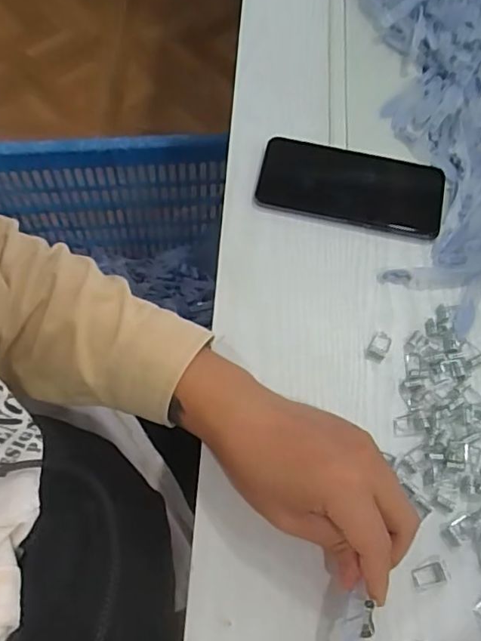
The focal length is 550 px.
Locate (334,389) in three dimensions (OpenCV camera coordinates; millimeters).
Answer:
(71, 52, 414)

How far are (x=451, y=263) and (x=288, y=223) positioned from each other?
0.452ft

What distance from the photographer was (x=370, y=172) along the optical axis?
0.495 meters

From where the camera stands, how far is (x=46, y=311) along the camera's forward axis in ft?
1.243

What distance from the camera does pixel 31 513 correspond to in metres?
0.302

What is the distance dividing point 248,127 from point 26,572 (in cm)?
40.4

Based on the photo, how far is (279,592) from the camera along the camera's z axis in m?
0.346

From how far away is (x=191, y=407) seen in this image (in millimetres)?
353

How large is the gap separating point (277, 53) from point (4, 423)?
43.1 cm

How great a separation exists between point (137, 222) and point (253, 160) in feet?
2.011

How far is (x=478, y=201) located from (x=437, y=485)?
0.806 ft

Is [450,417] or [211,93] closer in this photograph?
[450,417]

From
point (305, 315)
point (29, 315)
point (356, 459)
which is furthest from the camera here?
point (305, 315)

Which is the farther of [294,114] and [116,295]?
[294,114]

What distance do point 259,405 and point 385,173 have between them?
25.8 cm

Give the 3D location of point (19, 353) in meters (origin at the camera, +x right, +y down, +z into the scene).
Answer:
(-0.158, 0.024, 0.389)

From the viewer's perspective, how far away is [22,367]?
0.395 metres

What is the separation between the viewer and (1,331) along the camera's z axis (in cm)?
38.1

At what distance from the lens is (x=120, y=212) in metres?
1.049

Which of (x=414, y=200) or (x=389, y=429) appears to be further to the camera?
(x=414, y=200)

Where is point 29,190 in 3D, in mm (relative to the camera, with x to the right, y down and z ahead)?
(-369, -225, 980)

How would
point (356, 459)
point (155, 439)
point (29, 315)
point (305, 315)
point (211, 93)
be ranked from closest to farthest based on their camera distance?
point (356, 459) < point (29, 315) < point (305, 315) < point (155, 439) < point (211, 93)

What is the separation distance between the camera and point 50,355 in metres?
0.383
